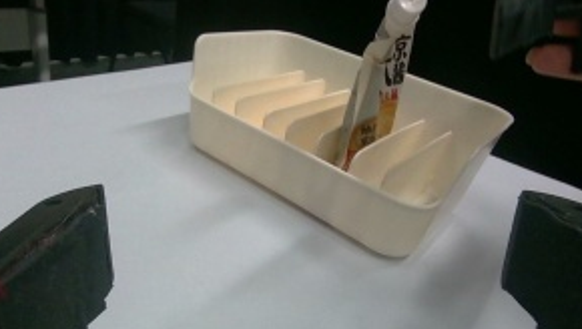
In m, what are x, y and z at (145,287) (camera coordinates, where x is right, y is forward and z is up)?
(-0.080, 0.230, -0.068)

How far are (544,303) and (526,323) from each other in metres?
0.24

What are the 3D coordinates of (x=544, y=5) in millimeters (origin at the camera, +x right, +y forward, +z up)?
(108, 195, 68)

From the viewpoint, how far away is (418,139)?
1.221 ft

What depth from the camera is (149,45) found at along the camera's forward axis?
2.45 meters

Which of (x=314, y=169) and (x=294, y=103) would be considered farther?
(x=294, y=103)

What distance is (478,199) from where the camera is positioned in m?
0.42

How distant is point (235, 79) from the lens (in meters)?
0.41

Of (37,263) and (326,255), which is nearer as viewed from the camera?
(37,263)

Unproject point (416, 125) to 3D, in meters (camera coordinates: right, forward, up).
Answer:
(0.101, 0.362, 0.031)

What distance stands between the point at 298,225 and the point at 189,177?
0.314 feet

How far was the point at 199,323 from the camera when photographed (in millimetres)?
218

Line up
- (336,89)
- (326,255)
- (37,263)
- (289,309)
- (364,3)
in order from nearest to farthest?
1. (37,263)
2. (289,309)
3. (326,255)
4. (336,89)
5. (364,3)

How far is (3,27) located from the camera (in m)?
1.48

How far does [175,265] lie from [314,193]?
0.364ft

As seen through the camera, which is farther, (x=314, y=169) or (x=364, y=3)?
(x=364, y=3)

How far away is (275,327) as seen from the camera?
227mm

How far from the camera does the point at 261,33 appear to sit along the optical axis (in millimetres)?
424

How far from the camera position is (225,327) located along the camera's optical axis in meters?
0.22

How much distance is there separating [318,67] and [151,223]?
23.4 centimetres

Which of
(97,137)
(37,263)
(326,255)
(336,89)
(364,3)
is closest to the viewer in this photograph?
(37,263)

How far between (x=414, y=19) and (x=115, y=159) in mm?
240

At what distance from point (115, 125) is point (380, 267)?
0.27m
